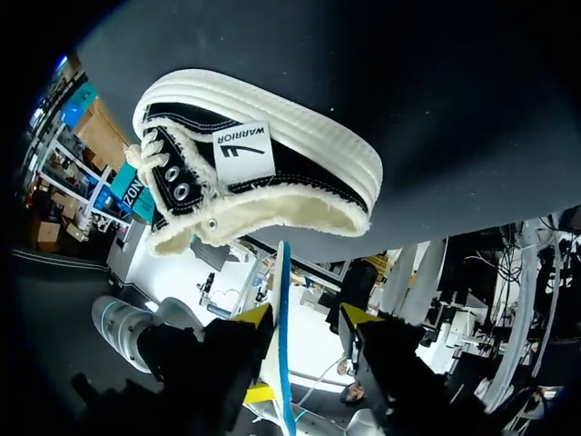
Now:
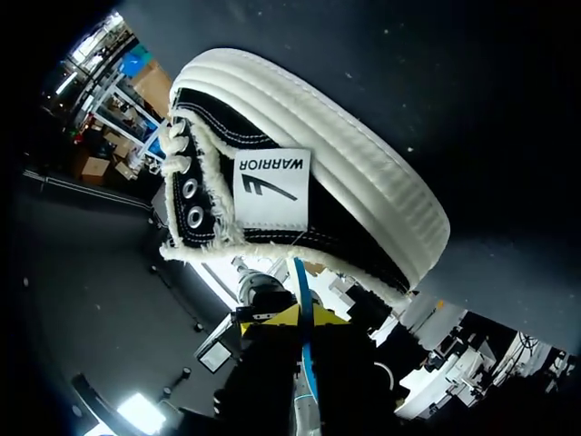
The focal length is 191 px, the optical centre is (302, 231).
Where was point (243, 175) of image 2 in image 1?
[222, 146]
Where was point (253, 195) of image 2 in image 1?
[231, 158]
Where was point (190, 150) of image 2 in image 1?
[166, 148]
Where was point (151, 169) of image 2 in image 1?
[99, 227]
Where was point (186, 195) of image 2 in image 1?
[169, 179]
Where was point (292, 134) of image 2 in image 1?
[251, 115]
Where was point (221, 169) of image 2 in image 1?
[199, 151]
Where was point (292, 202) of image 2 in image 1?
[262, 155]
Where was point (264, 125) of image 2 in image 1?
[228, 113]
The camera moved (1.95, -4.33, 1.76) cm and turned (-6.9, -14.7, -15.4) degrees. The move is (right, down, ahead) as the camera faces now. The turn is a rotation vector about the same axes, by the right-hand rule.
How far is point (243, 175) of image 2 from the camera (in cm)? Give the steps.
In image 1: (222, 146)
Lens distortion: too large to triangulate
Depth ≈ 7.8 cm
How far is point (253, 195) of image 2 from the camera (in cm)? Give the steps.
In image 1: (231, 158)
Lens distortion: too large to triangulate
Depth ≈ 7.9 cm
